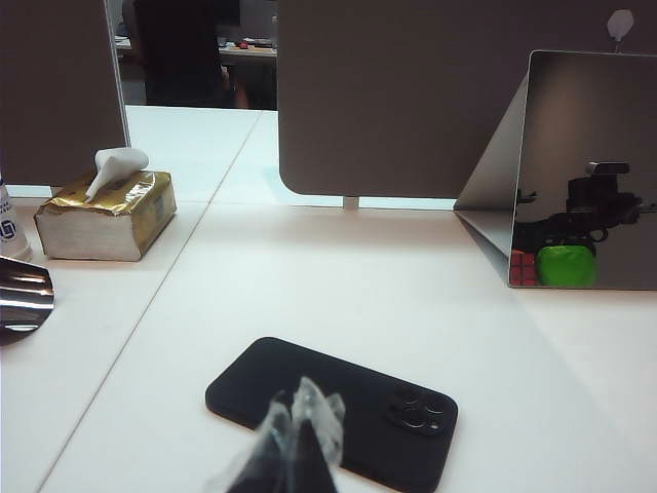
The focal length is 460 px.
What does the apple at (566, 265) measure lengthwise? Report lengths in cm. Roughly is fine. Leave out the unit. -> 6
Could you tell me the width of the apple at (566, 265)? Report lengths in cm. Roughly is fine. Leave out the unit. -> 4
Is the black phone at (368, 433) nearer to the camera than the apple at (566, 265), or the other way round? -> black phone
